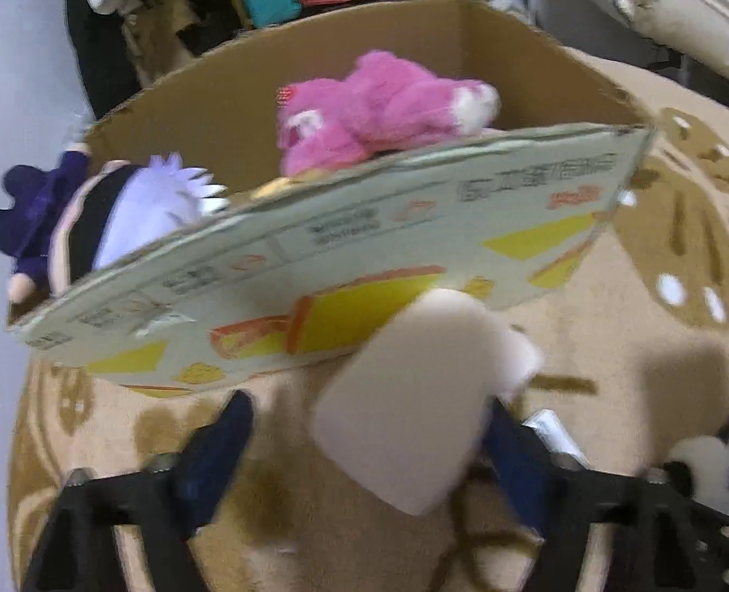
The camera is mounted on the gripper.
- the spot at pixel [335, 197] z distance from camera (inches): 2.6
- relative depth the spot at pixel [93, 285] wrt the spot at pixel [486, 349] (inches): -1.5
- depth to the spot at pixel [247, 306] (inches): 3.8
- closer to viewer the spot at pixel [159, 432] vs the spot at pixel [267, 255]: spot at pixel [267, 255]
